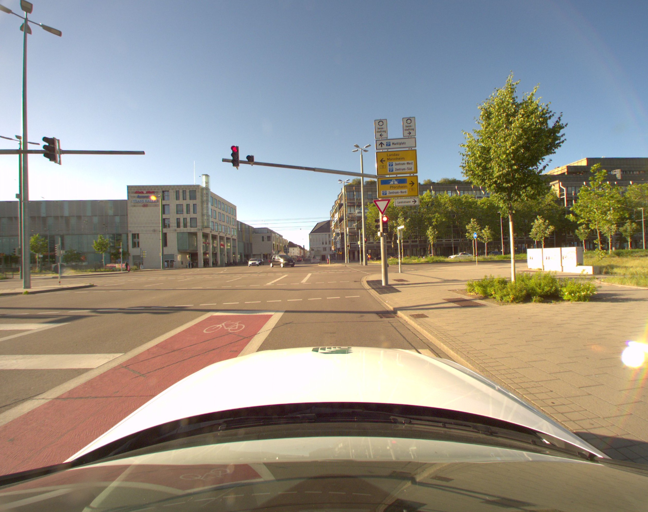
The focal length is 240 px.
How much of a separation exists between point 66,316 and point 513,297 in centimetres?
1184

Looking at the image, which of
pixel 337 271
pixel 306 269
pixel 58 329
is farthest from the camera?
pixel 306 269

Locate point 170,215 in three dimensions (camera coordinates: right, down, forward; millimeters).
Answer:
(-39913, -9671, 61371)

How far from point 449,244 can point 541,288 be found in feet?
226

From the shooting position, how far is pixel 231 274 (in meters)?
21.9

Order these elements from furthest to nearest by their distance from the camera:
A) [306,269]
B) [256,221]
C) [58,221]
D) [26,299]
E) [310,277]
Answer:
[58,221], [256,221], [306,269], [310,277], [26,299]

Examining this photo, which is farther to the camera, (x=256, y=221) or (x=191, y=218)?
(x=191, y=218)

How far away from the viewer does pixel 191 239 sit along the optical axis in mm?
63801

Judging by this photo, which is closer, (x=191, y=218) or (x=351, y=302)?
(x=351, y=302)

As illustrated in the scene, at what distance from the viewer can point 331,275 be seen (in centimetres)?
1782

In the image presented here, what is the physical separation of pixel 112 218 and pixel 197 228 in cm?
2063

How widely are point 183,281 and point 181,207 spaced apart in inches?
2152

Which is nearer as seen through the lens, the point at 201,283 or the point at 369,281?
the point at 369,281

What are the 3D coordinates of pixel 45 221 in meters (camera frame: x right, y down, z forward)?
(-68.96, -7.91, 59.08)

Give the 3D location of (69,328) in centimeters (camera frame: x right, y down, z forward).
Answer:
(-575, 161, 539)

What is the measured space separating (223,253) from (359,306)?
7794 centimetres

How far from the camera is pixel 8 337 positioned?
4769mm

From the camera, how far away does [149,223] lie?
60.9 metres

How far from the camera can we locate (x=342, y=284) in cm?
1273

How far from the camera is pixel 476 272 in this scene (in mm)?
15592

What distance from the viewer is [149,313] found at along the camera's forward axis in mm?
6645

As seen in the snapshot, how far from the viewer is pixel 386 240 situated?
66.9 meters

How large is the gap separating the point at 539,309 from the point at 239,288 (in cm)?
1092
